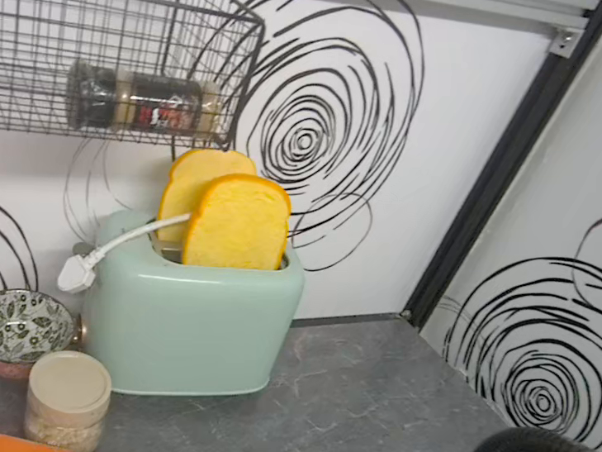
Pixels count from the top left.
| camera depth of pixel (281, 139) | 69.8 centimeters |
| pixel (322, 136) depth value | 72.8 centimeters |
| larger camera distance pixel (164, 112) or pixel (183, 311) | pixel (183, 311) |
